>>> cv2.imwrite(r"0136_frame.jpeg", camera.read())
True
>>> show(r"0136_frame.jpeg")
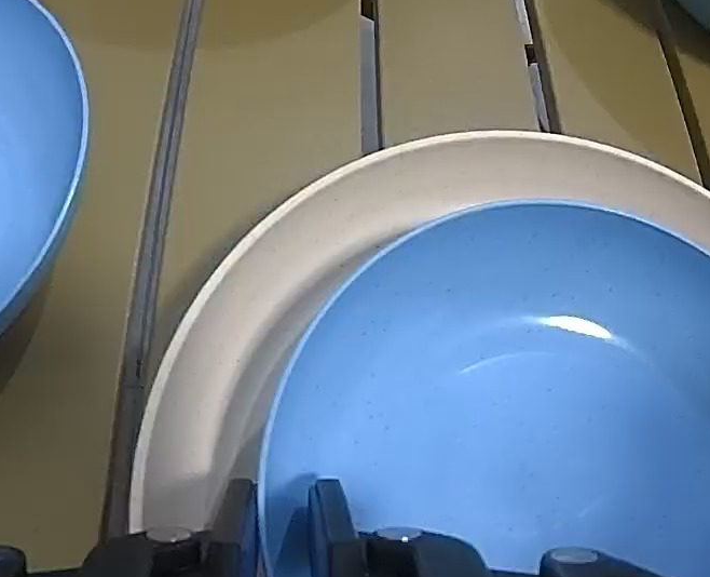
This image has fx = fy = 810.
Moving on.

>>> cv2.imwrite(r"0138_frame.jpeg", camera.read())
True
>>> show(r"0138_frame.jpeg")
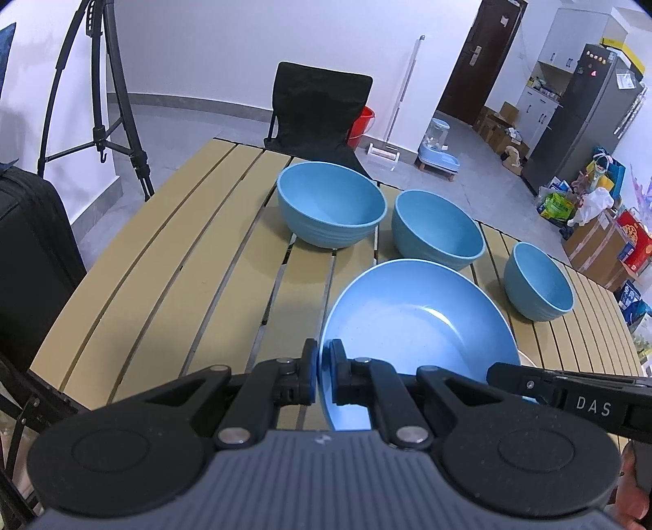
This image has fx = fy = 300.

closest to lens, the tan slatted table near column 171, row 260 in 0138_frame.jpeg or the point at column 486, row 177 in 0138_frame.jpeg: The tan slatted table near column 171, row 260 in 0138_frame.jpeg
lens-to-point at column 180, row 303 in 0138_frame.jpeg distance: 30.4cm
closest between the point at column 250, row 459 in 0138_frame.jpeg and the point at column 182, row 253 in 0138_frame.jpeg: The point at column 250, row 459 in 0138_frame.jpeg
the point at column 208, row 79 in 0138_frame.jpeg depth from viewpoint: 162.3cm
